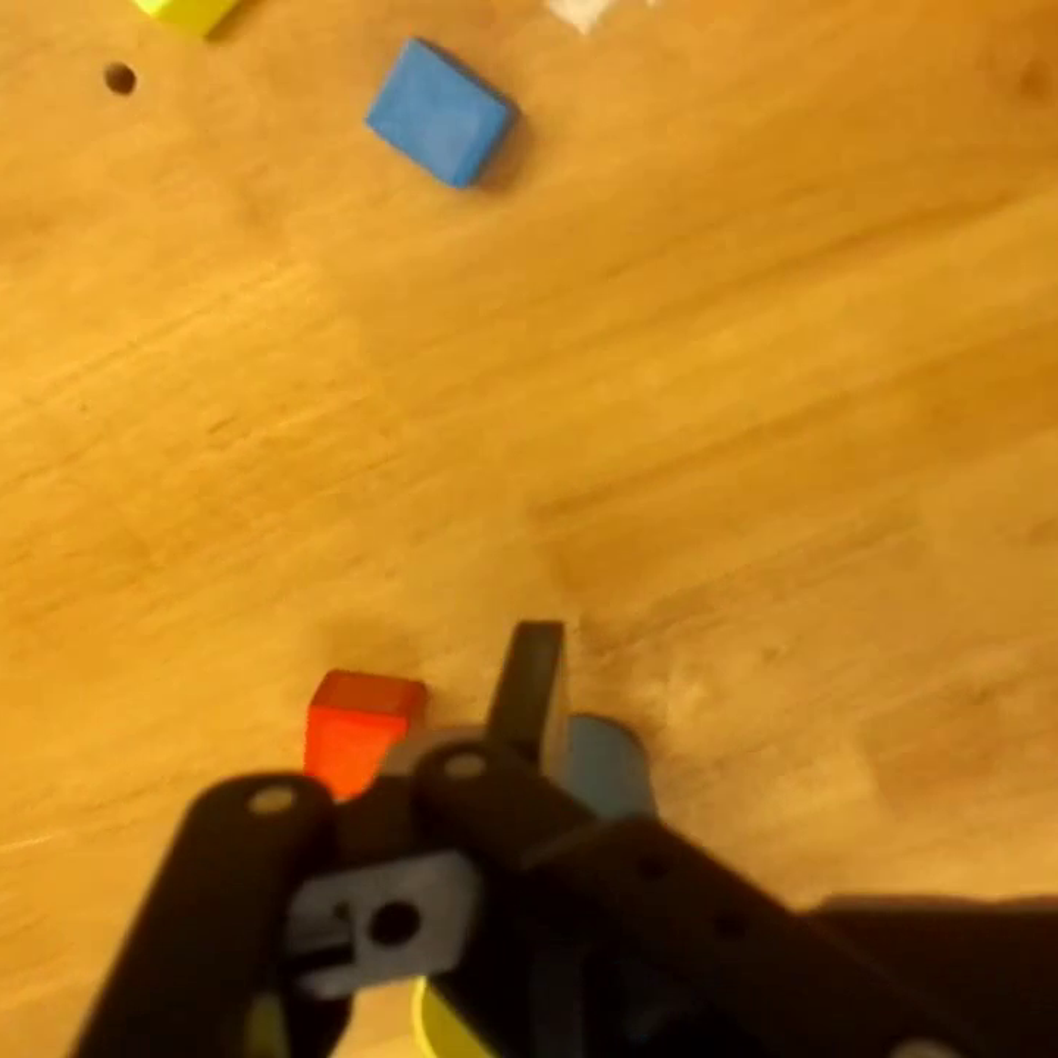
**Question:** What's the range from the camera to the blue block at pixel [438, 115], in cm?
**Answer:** 31.5

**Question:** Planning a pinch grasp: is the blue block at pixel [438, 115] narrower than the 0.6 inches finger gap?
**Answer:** no

